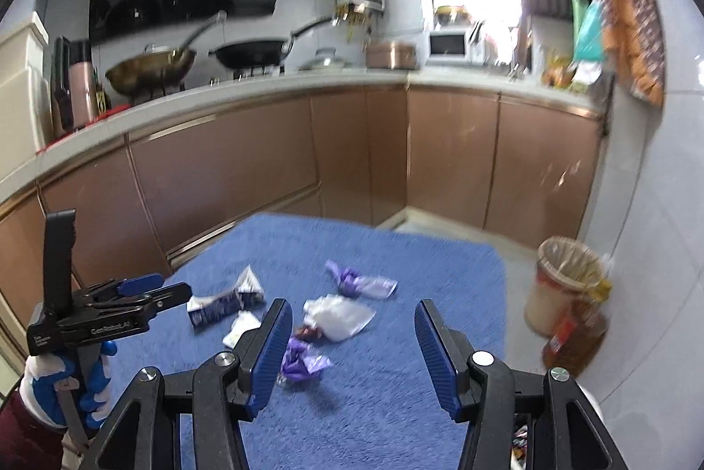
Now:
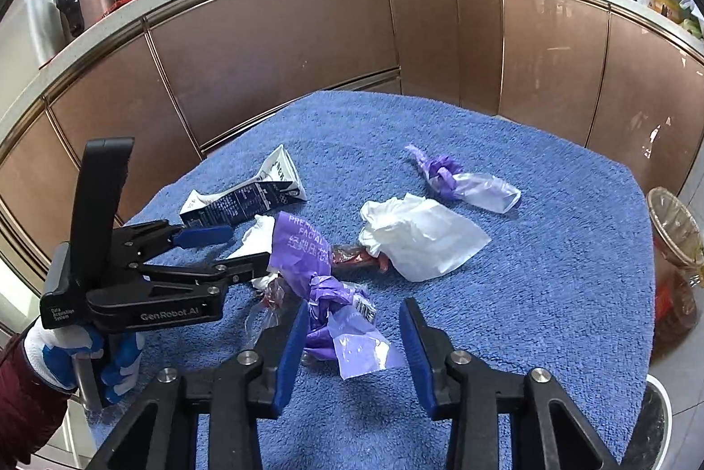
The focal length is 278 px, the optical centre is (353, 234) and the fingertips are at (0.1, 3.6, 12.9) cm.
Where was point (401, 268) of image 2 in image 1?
[328, 334]
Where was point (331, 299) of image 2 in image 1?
[296, 348]
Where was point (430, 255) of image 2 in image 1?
[343, 325]
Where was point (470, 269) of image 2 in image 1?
[368, 330]
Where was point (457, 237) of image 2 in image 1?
[356, 314]
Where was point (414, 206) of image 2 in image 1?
[332, 300]
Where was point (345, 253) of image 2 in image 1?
[297, 329]
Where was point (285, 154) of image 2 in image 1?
[251, 272]
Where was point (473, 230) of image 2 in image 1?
[364, 310]
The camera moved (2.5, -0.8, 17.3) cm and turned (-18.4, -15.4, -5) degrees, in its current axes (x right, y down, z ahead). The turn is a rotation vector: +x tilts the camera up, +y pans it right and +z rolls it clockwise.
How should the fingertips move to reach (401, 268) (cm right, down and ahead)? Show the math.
Same point in image 1: (328, 334)
Lens distortion: too large to triangulate
Depth by eye ≈ 18.8 cm
Right of the camera = (x - centre x) · depth / focal length = (401 - 353) · 18.8 / 278 = 3.2 cm
Down from the camera = (y - centre y) · depth / focal length = (268 - 234) · 18.8 / 278 = 2.3 cm
From the fingertips = (right, down, depth) - fingertips = (3.2, 2.3, 18.8) - (0.1, 3.6, 12.9) = (3.1, -1.3, 5.9) cm
Between the fingers? no
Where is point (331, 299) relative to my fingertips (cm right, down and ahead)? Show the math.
Same point in image 1: (296, 348)
Lens distortion: too large to triangulate
Depth by eye ≈ 14.6 cm
Right of the camera = (x - centre x) · depth / focal length = (331 - 353) · 14.6 / 278 = -1.2 cm
Down from the camera = (y - centre y) · depth / focal length = (299 - 234) · 14.6 / 278 = 3.4 cm
From the fingertips = (right, down, depth) - fingertips = (-1.2, 3.4, 14.6) - (0.1, 3.6, 12.9) = (-1.3, -0.2, 1.7) cm
Between the fingers? no
